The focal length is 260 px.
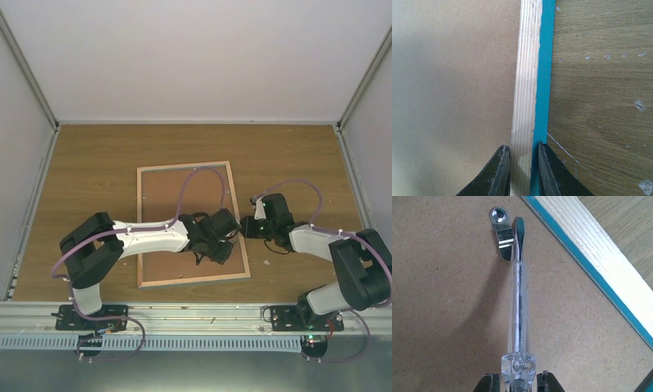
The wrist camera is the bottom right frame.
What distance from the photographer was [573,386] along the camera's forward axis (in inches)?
5.39

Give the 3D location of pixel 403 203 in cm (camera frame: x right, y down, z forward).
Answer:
(-4.9, -3.8, 10.7)

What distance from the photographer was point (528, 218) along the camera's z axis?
12.3 cm

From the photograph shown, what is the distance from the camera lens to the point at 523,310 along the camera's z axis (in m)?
0.096

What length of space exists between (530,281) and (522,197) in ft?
0.129

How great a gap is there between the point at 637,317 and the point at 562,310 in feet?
0.140

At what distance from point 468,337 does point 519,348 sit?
0.122 ft

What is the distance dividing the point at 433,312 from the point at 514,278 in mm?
40

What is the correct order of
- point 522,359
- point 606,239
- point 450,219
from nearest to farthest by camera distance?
point 522,359, point 450,219, point 606,239

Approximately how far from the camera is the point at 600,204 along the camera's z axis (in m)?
0.134

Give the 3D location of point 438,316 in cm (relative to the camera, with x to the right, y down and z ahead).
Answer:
(-3.7, 1.0, 11.5)

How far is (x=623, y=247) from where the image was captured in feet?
0.456

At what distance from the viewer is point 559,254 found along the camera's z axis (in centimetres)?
12.9

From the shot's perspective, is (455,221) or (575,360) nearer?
(455,221)

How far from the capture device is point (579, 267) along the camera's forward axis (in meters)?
0.132

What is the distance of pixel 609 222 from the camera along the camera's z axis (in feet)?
0.445

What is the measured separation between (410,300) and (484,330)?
35 mm

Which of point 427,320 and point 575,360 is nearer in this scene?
point 427,320

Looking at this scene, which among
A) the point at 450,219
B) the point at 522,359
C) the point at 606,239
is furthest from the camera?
the point at 606,239

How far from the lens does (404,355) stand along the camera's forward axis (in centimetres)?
11.2

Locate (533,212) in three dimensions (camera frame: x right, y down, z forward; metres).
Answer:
(0.005, -0.038, 0.123)
